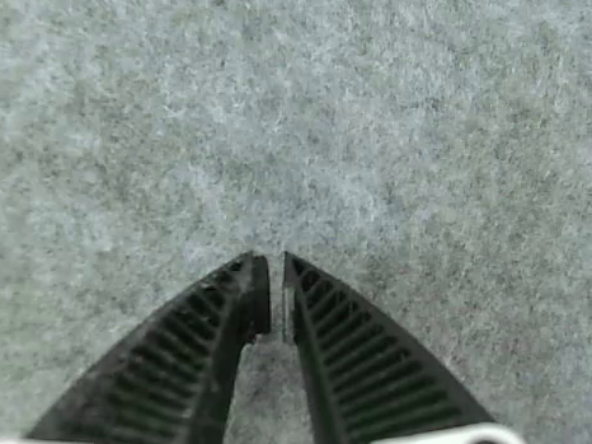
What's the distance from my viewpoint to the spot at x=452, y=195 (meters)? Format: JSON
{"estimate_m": 0.158}

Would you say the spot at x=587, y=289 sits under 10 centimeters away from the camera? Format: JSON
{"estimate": false}

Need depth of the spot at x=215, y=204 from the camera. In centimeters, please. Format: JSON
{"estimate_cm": 14.5}

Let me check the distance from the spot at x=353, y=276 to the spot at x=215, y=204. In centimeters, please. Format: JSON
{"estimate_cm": 4.1}

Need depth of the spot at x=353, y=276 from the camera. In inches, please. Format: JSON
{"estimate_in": 6.0}

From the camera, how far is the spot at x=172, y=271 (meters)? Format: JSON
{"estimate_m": 0.143}

